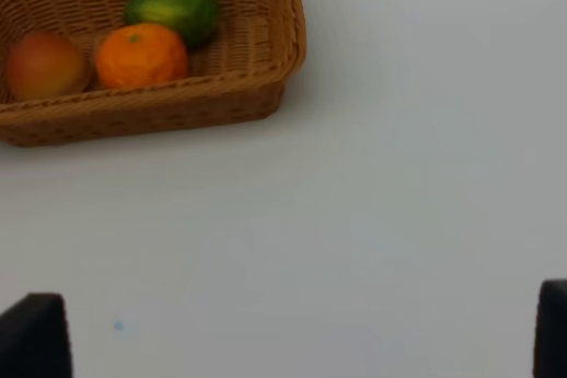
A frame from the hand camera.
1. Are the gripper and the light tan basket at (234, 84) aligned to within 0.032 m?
Nope.
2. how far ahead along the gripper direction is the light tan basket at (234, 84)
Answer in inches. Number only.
14.1
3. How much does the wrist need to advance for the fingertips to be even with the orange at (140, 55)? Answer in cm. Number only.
41.0
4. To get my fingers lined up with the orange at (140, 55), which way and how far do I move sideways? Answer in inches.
left: 4.4
